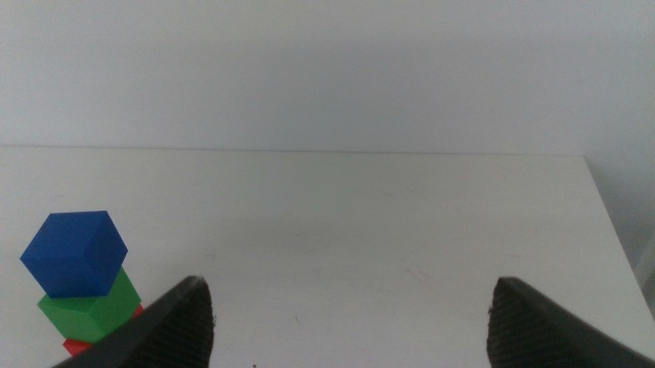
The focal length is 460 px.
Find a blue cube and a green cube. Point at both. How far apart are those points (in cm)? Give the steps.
Blue cube: at (74, 255), depth: about 35.6 cm
Green cube: at (85, 318), depth: about 37.3 cm
Gap in the image plane: about 5.3 cm
Depth gap = 37.3 - 35.6 = 1.7 cm
Total distance = sqrt(gap in the image plane^2 + depth gap^2) = sqrt(5.3^2 + 1.7^2) = 5.6 cm
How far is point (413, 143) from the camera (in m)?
0.659
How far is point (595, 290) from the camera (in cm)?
46.4
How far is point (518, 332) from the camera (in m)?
0.102
